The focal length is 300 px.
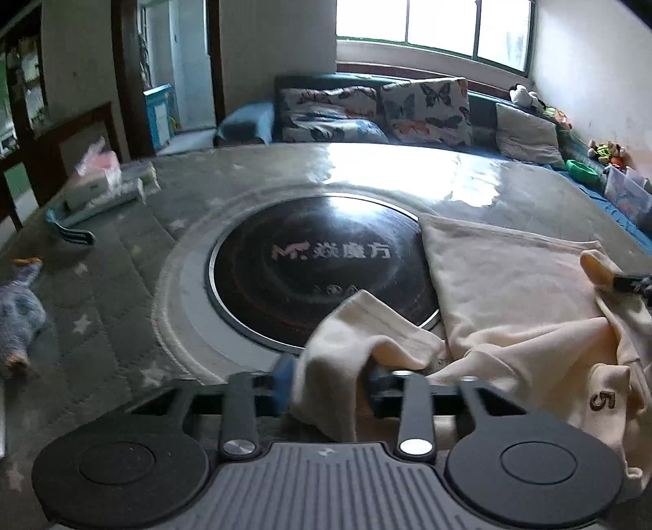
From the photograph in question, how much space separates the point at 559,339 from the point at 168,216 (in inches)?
16.27

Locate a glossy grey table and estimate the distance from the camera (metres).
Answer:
(366,171), 0.429 metres

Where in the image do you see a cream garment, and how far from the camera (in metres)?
(509,294), 0.237 metres

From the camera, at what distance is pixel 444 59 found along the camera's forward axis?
1.967 meters

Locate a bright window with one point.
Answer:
[431,24]

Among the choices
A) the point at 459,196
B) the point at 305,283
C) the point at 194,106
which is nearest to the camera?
the point at 305,283

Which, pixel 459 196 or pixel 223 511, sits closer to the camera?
pixel 223 511

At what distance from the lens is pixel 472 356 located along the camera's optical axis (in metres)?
0.164

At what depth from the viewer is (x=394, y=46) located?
1.919 meters

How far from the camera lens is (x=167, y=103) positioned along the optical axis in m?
2.614

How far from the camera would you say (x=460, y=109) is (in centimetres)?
160.1

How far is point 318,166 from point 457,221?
0.755 feet

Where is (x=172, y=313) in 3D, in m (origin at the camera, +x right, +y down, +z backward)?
(-0.125, 0.021, -0.221)

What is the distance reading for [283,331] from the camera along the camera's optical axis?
0.215 m

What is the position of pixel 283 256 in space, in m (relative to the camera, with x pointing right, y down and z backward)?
(-0.041, -0.029, -0.278)

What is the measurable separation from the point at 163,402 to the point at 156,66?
4.490 meters

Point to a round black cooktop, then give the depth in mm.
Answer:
[313,277], 258 mm

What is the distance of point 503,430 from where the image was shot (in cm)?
6.1

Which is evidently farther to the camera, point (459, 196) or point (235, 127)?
point (235, 127)

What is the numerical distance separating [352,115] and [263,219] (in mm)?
1626

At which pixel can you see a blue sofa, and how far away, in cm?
(244, 122), 118.0 cm

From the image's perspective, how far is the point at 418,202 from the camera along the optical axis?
14.29 inches
